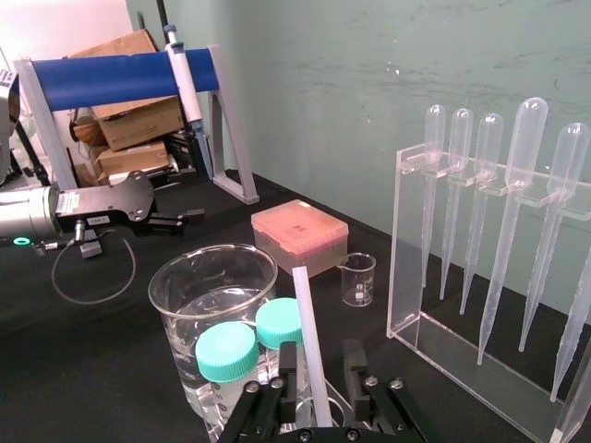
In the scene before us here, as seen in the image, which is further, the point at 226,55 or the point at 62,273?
the point at 226,55

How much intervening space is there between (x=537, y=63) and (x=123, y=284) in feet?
2.24

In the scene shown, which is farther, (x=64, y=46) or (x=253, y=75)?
(x=64, y=46)

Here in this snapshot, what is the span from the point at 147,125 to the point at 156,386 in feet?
5.75

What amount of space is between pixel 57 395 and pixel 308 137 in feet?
3.04

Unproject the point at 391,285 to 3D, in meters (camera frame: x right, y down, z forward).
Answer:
(0.084, 0.053, 0.333)

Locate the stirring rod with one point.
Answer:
(310,341)

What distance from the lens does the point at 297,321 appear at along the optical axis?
213 mm

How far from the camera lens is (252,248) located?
0.30 meters

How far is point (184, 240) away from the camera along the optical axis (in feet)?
1.90

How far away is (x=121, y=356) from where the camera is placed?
363 millimetres

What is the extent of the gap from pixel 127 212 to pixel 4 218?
0.369ft

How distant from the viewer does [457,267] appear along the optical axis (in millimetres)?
462

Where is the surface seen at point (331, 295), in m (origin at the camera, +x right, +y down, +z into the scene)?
(0.038, 0.081, 0.431)

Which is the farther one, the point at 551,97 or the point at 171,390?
the point at 551,97

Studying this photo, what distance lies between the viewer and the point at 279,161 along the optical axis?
1315 mm

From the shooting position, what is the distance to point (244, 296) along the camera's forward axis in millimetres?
302

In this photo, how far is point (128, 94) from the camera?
0.56 metres
